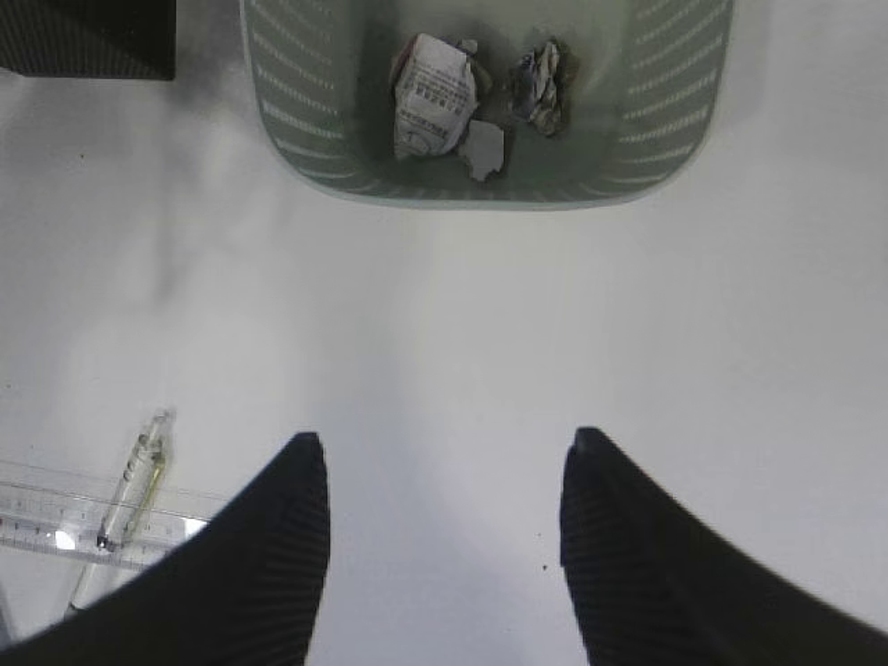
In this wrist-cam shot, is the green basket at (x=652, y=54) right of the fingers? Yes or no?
Yes.
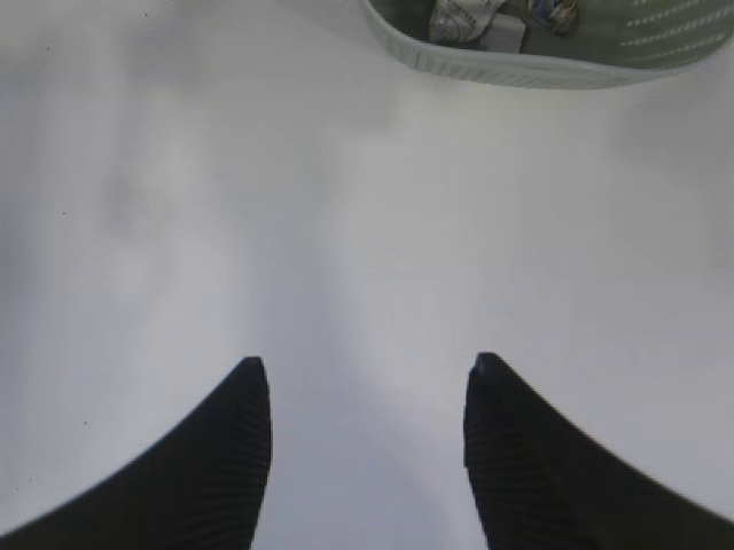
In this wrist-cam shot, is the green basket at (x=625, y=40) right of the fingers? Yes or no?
Yes.
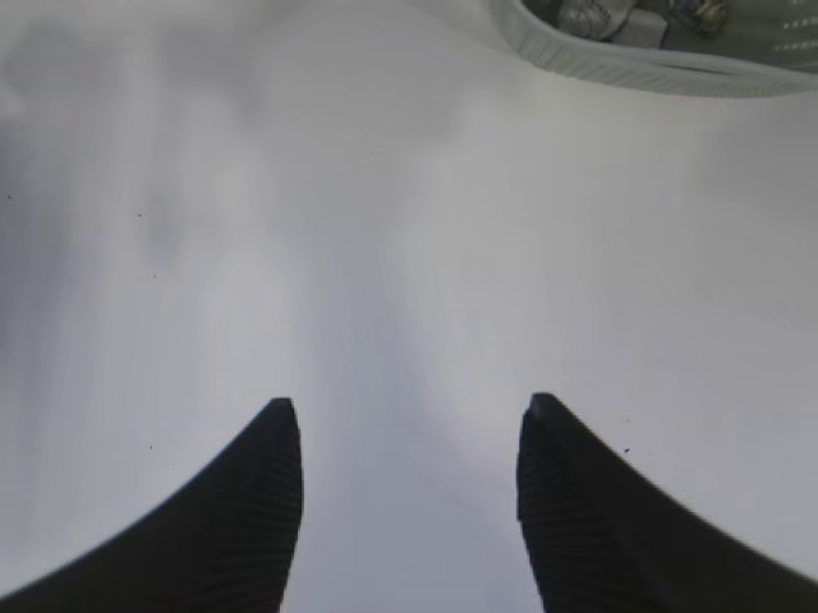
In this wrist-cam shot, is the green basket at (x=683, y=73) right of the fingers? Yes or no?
Yes.
